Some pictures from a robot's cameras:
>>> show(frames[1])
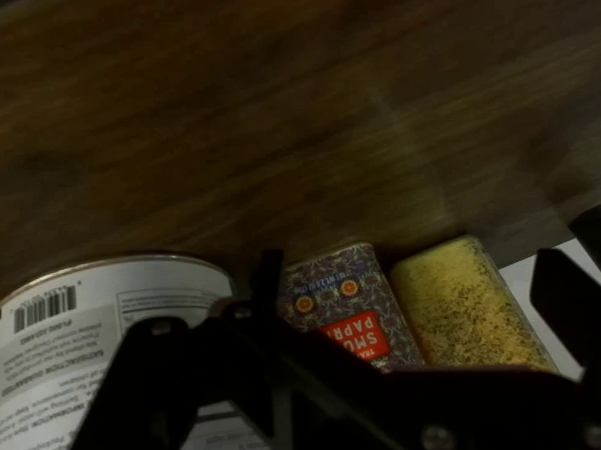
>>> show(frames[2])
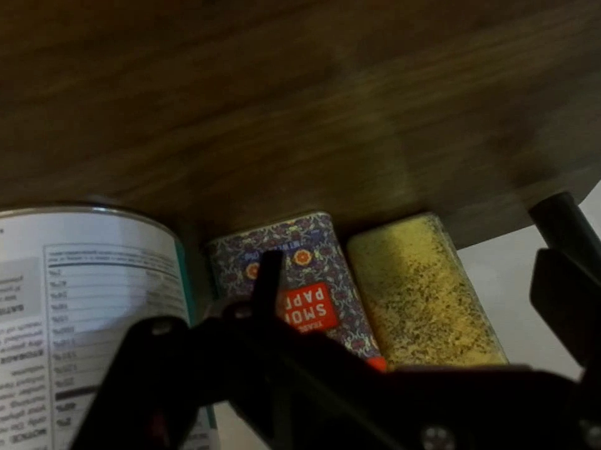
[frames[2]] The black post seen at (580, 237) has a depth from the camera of 27.9 cm.
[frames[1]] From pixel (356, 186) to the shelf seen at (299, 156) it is 3.6 cm.
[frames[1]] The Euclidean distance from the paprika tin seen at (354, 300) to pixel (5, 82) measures 15.3 cm.
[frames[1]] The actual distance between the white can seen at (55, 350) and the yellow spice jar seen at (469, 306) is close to 18.6 cm.
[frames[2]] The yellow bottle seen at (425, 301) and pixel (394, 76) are 12.1 cm apart.
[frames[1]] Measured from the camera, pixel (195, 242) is 18.7 cm away.
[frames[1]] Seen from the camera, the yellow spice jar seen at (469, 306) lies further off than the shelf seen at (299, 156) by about 7.3 cm.
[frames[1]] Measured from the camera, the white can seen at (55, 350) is 15.6 cm away.
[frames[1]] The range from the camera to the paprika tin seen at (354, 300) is 21.1 cm.
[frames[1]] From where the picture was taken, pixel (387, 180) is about 19.1 cm away.
